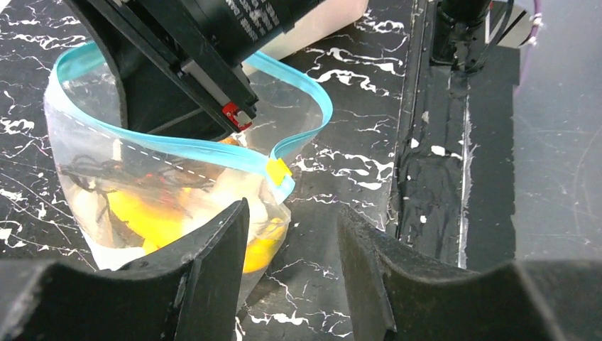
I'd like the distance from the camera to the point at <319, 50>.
Looks like 44.3 centimetres.

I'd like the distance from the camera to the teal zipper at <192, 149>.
Looks like 16.7 centimetres.

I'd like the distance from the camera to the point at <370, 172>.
Looks like 36.4 centimetres.

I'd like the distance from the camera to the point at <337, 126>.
Looks like 39.1 centimetres.

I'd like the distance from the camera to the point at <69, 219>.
Looks like 36.9 centimetres.

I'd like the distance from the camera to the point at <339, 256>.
Looks like 32.8 centimetres.

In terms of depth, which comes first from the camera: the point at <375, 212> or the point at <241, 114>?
The point at <241, 114> is closer.

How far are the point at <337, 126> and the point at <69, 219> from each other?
Best guess: 35.0 centimetres.

